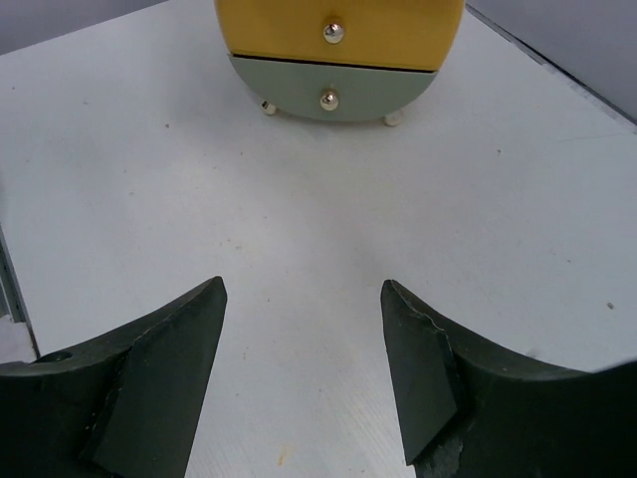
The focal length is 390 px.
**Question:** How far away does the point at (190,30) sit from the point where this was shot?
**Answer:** Estimated at 57.5 cm.

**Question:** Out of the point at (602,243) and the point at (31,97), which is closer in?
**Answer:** That would be the point at (602,243).

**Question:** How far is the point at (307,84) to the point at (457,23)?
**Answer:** Close to 15.6 cm.

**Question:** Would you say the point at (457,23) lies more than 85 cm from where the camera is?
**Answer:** no

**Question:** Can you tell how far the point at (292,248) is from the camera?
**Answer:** Somewhere near 40.5 cm.

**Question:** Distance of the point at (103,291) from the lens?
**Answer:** The camera is 38.0 cm from the point at (103,291).

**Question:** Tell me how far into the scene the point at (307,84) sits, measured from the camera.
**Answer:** I'd estimate 41.7 cm.

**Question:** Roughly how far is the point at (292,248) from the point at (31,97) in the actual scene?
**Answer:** roughly 41.5 cm

